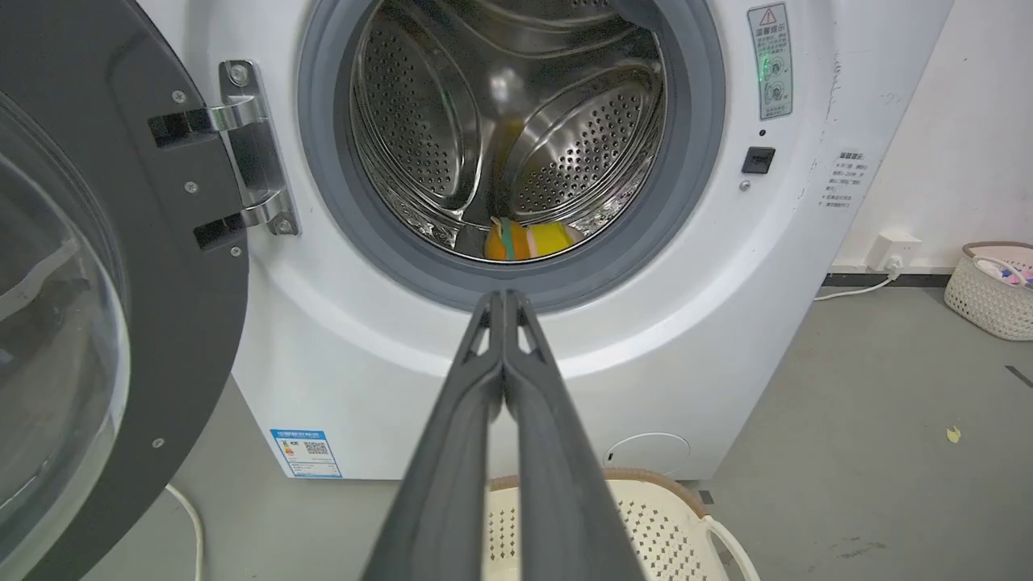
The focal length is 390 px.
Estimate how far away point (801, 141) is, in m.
0.311
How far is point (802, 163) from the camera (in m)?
0.315
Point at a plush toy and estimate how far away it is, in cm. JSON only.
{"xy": [514, 243], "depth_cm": 60.3}
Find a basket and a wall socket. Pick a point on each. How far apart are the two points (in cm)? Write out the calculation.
Basket: pixel (668, 523), depth ≈ 44.0 cm
Wall socket: pixel (894, 243), depth ≈ 92.8 cm
Gap in the image plane ≈ 85.3 cm
Depth gap = 92.8 − 44.0 = 48.8 cm
Total distance = √(gap in the image plane² + depth gap²) = √(85.3² + 48.8²) = 98.3 cm
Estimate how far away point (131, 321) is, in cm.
25.1
